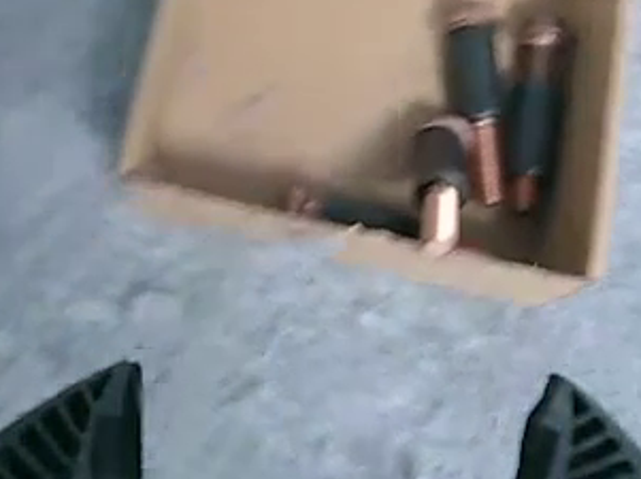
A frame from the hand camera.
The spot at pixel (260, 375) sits 329mm from the camera.
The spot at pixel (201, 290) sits 333mm from the camera.
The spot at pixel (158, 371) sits 324mm from the camera.
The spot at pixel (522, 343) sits 346mm from the camera.
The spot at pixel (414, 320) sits 342mm from the camera.
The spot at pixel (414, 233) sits 344mm from the camera.
